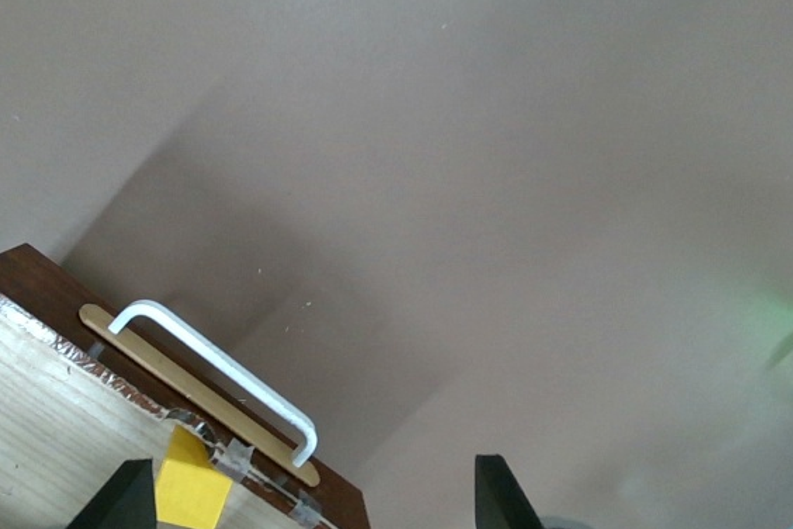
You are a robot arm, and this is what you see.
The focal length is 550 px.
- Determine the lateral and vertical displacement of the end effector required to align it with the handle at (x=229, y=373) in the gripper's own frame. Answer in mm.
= left: 70, then down: 34
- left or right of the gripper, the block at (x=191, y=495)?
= left
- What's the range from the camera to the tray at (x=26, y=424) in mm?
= 390
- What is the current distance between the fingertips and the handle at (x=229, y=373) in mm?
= 217
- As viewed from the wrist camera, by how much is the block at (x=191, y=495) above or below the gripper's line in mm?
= down: 117
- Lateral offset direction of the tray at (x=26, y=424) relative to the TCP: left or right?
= left
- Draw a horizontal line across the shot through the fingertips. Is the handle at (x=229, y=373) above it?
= yes
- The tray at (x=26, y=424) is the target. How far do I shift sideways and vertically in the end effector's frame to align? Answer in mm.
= left: 223, then down: 78
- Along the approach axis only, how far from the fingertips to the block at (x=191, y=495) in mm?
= 193
